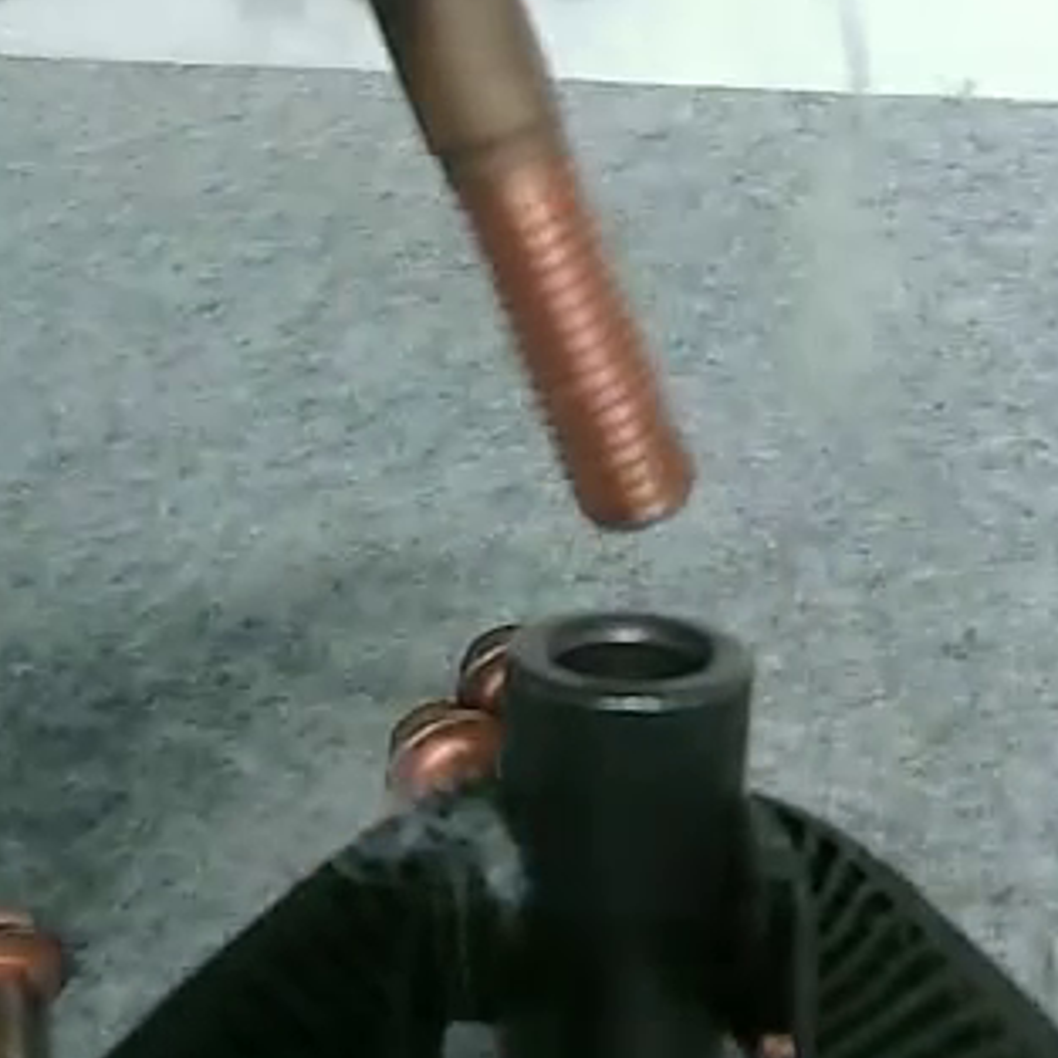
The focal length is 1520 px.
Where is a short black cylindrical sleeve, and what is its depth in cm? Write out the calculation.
Position in the image: (627, 819)
Endpoints: (521, 867), (750, 870)
Span in pixels = √((750 - 521)² + (870 - 867)²) = 229 px
Physical span ≈ 1.7 cm
Distance = focal length × physical span / span in pixels = 1520 × 1.7 / 229 = 11.3 cm
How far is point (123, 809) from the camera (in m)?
0.248
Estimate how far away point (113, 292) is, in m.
0.414
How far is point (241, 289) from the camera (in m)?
0.407
